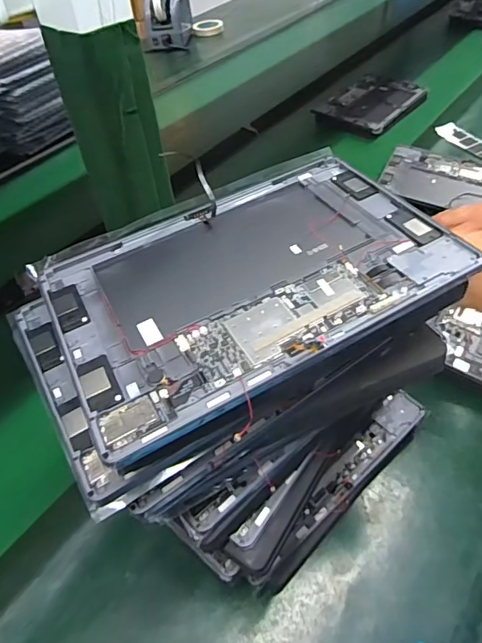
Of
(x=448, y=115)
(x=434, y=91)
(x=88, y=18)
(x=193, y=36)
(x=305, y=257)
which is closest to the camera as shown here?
(x=88, y=18)

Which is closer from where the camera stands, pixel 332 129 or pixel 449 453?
pixel 449 453

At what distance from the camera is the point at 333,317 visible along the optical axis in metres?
0.276

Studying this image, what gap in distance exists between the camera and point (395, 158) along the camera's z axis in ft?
2.800

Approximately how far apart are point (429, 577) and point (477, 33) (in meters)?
1.455

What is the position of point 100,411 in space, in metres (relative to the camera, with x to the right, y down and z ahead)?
(-0.074, 0.047, 0.249)

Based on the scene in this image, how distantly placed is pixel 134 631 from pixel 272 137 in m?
0.932

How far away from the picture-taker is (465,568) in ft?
1.444

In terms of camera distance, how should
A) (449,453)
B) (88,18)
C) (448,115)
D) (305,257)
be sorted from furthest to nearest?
(448,115) → (449,453) → (305,257) → (88,18)

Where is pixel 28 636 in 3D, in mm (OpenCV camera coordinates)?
(-183, 272, 416)

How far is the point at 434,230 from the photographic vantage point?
1.035ft

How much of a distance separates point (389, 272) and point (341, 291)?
0.117 ft

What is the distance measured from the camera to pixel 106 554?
1.519ft

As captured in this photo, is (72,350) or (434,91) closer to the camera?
(72,350)

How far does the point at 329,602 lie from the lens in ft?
1.399

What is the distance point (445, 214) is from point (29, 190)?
850mm

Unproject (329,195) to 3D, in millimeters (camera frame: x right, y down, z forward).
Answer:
(70, -99, 359)

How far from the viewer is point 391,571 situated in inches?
17.32

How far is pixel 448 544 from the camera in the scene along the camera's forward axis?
0.460m

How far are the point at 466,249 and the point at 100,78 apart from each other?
0.254 m

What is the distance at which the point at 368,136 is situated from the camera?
944mm

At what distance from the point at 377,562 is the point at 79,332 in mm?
352

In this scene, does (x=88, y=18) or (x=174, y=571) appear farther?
(x=174, y=571)
